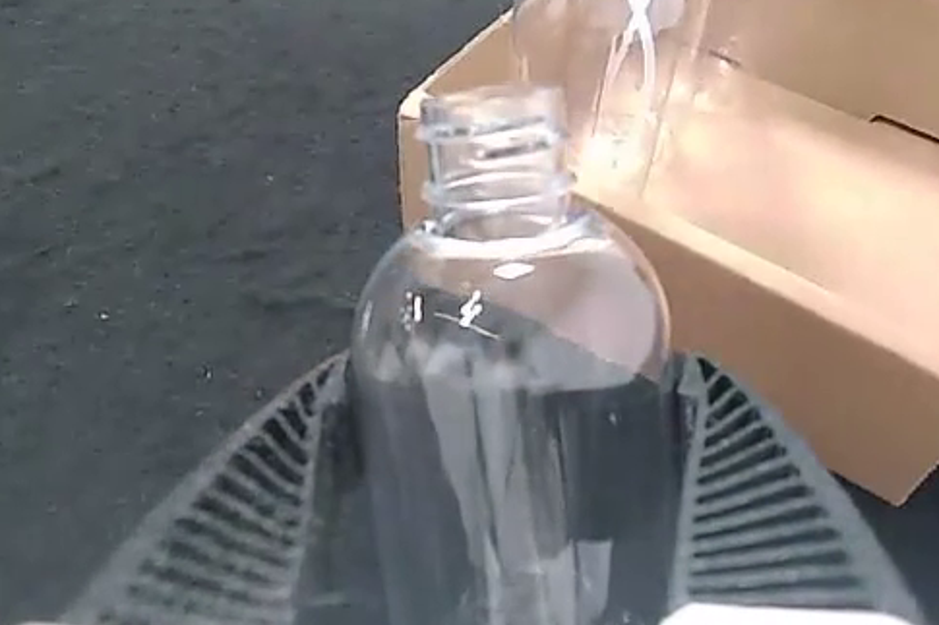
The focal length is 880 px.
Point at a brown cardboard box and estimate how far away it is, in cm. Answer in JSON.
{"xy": [847, 223], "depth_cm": 26.6}
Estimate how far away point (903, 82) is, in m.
0.284
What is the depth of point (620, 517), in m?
0.111
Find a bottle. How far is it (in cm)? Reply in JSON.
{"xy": [512, 393], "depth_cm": 10.4}
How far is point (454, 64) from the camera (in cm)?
23.7
